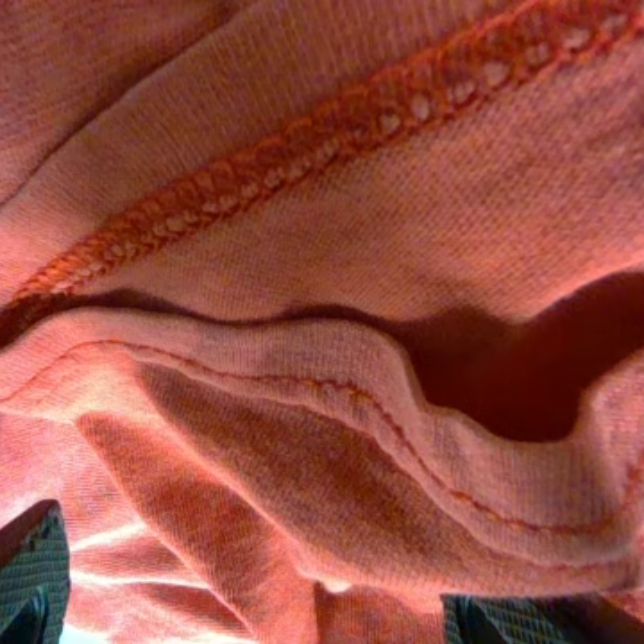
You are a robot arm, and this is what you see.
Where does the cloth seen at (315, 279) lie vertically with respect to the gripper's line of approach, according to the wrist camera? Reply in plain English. The gripper's vertical error to the cloth seen at (315, 279), expressed in its own frame, is 4.9 centimeters up.
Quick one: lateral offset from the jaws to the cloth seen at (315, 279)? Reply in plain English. The sideways correction needed to align the end effector with the cloth seen at (315, 279) is 0.8 centimeters to the right.
